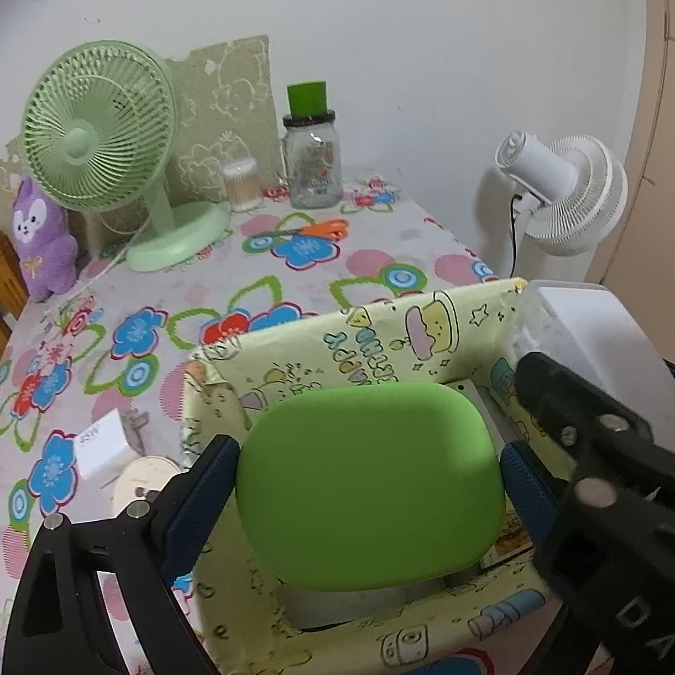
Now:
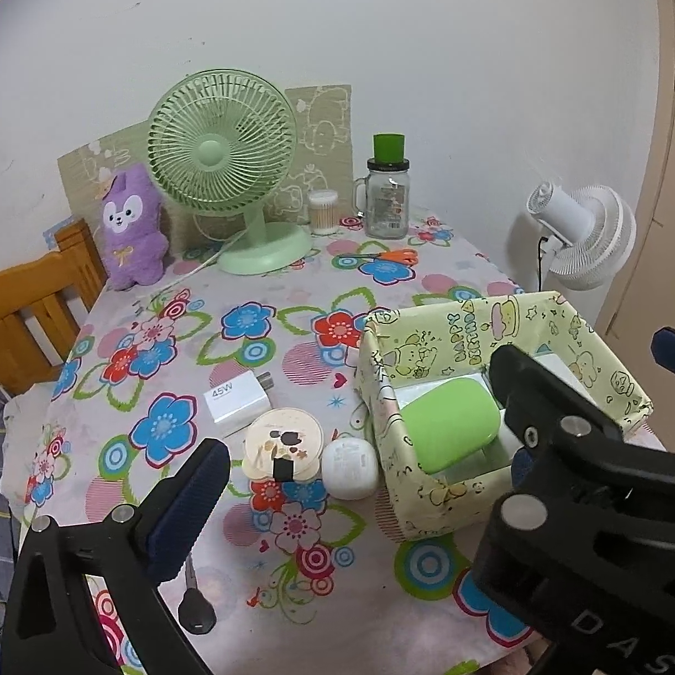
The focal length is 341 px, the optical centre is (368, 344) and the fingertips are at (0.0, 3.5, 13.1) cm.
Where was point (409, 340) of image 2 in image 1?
[268, 377]
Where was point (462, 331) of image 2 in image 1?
[356, 356]
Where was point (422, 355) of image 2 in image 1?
[299, 393]
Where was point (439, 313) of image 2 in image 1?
[309, 336]
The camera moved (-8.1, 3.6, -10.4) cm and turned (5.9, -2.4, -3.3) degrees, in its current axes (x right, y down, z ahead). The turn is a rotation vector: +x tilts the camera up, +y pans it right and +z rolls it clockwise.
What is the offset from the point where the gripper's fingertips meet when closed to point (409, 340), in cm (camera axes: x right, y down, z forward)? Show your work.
Same point in image 1: (268, 377)
Lens distortion: small
With the camera's turn undone = (268, 377) rotated by (-5.9, 2.4, 3.3) degrees = (279, 407)
Parallax in x = 279 - 409 = -130 px
Pixels from centre = 279 - 368 = -89 px
Depth = (focal length * move right - pixels from centre * move ahead) / parallax = (341 * (-8.1) - (-89) * (-10.4)) / (-130) = (-2762.1 - 925.6) / (-130) = -3687.7 / (-130) = 28.4 cm
Right of the camera = (x - centre x) * depth / focal length = (409 - 368) * 28.4 / 341 = 3.4 cm
Down from the camera = (y - centre y) * depth / focal length = (340 - 344) * 28.4 / 341 = -0.3 cm
From the fingertips = (right, down, depth) - fingertips = (3.4, -0.3, 28.4) - (0.0, 3.5, 13.1) = (3.4, -3.8, 15.3) cm
Between the fingers? no
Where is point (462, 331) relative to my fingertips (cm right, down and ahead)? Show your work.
Same point in image 1: (356, 356)
Lens distortion: small
With the camera's turn undone = (356, 356) rotated by (-5.9, 2.4, 3.3) degrees = (369, 391)
Parallax in x = 369 - 462 = -93 px
Pixels from centre = 369 - 368 = 1 px
Depth = (focal length * move right - pixels from centre * move ahead) / parallax = (341 * (-8.1) - 1 * (-10.4)) / (-93) = (-2762.1 - (-10.4)) / (-93) = -2751.7 / (-93) = 29.6 cm
Right of the camera ≈ 8.4 cm
Down from the camera ≈ -1.2 cm
From the fingertips = (right, down, depth) - fingertips = (8.4, -1.2, 29.6) - (0.0, 3.5, 13.1) = (8.4, -4.7, 16.5) cm
Between the fingers? no
